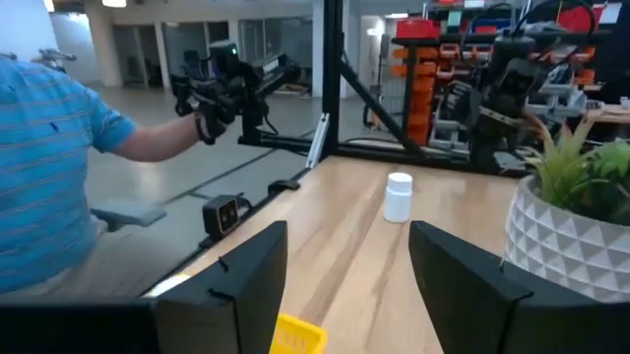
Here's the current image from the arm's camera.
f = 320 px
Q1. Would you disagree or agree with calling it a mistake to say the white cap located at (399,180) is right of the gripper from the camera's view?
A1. disagree

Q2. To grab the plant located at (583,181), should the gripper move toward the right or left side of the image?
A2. right

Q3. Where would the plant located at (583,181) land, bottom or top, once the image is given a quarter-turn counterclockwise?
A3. top

